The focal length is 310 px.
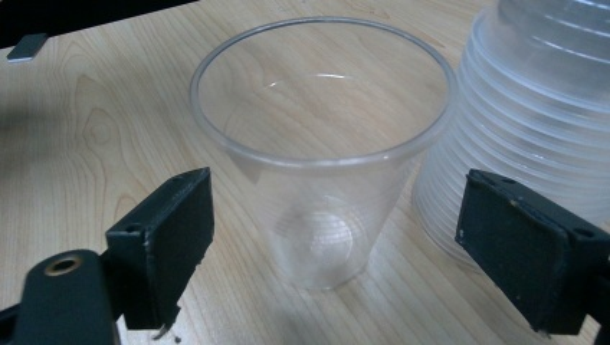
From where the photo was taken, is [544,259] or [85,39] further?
[85,39]

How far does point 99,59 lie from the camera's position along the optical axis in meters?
0.279

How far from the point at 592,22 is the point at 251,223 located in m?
0.144

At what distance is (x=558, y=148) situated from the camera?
8.6 cm

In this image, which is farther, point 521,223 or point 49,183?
point 49,183

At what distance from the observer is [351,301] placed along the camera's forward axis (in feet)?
0.442

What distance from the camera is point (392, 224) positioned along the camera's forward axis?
0.521 ft

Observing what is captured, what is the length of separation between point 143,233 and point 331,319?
9.4 centimetres

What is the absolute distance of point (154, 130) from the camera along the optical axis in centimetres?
21.3

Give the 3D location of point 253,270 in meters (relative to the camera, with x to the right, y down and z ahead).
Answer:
(-0.023, 0.046, 0.145)

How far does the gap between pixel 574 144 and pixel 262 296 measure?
12.3 centimetres

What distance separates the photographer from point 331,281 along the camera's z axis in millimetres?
140

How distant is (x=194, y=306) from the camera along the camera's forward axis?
0.135 m

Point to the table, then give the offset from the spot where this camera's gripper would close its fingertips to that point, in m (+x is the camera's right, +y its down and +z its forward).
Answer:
(88, 121), offset (-0.163, -0.043, 0.109)

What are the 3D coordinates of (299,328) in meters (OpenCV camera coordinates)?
(-0.002, 0.064, 0.128)

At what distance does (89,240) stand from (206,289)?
70 millimetres

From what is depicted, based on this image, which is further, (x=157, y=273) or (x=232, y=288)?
(x=232, y=288)

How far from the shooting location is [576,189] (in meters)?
0.093
